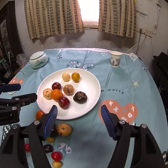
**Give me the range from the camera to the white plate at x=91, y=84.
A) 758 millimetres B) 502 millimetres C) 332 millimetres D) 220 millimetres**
C

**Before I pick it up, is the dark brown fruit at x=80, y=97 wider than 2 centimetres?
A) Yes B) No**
A

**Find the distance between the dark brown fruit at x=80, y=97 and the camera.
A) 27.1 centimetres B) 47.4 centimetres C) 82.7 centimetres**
A

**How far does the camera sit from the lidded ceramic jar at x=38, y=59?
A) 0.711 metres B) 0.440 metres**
B

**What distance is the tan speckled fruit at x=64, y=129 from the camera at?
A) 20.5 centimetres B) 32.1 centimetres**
A

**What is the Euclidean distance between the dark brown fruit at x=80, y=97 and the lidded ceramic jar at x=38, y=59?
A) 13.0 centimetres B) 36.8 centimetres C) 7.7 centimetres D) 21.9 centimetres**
B

